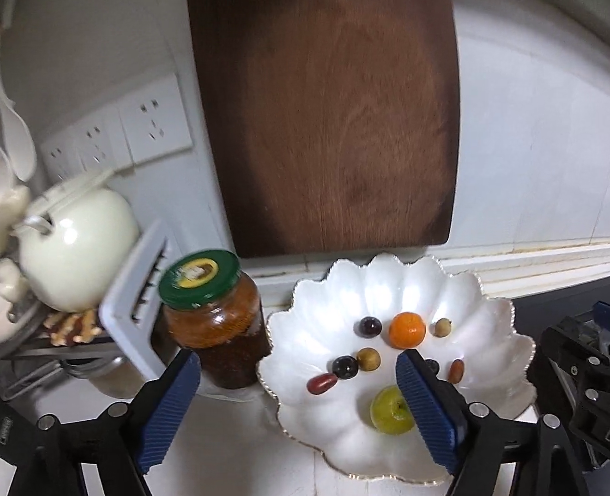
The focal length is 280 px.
Which object lies further away from the lens, the green apple at pixel [389, 410] or the dark wooden cutting board at pixel [324, 110]?
1: the green apple
2: the dark wooden cutting board
2
What is the distance between the camera and the point at [123, 379]?
1: 25.6 cm
2: 44.7 cm
3: 78.1 cm
4: 136.4 cm
1
How far is the white scalloped bowl at pixel [493, 331] from the point at [99, 98]?
1: 21.5 cm
2: 54.9 cm
3: 34.3 cm
2
How far from the camera would you say the white scalloped bowl at pixel [493, 331] is?
1: 13.8 cm
2: 7.2 cm
3: 26.7 cm
3
For the point at [187, 228] and the green-lidded jar at pixel [214, 317], which is farther from the camera?
1: the point at [187, 228]
2: the green-lidded jar at pixel [214, 317]
1
Camera-to-cream teapot at pixel [75, 248] range?
1: 43.9 cm
2: 20.4 cm
3: 29.9 cm
4: 64.5 cm
2
I'm trying to figure out if the point at [216, 132] or the point at [527, 219] is closer to the camera. Which?
1: the point at [527, 219]
2: the point at [216, 132]
2
From where the camera is, is the red date at pixel [322, 383] the more distant one compared to the point at [329, 453]?
1: Yes
2: No
1
